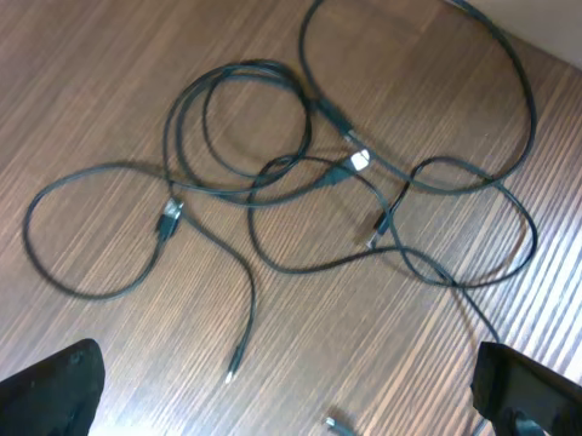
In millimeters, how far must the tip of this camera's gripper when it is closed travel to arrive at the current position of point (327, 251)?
231

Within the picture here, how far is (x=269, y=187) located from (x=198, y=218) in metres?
0.066

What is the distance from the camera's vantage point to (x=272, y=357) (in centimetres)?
31.6

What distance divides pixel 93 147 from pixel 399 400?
33.2 centimetres

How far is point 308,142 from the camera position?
0.336m

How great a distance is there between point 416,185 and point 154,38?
0.267 metres

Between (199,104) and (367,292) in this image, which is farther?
(199,104)

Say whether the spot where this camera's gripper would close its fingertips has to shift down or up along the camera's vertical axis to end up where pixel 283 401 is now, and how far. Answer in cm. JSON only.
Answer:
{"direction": "down", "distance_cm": 11.1}

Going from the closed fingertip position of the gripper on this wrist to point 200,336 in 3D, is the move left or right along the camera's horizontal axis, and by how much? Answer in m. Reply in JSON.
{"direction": "left", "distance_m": 0.074}

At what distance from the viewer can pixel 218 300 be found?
12.74 inches

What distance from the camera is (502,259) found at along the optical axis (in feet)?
1.037

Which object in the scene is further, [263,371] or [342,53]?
[342,53]

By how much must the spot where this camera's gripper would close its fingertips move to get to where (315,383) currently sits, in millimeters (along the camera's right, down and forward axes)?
(19, 97, 217)

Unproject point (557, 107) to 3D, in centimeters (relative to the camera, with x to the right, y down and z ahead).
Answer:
(22.6, -9.4, 32.9)

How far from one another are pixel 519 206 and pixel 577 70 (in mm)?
130

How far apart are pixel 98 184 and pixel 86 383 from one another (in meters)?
0.288

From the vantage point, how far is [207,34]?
0.353 metres

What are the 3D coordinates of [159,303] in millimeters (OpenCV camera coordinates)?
(-109, 71, 326)

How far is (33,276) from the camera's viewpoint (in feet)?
1.095

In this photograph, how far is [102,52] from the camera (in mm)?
355

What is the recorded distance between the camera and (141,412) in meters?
0.316

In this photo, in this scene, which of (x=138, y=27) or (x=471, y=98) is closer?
(x=471, y=98)

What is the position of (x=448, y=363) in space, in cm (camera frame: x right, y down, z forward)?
(12.4, 11.5, 30.8)

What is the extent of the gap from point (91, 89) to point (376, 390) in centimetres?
35.5

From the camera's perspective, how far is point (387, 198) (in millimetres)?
327
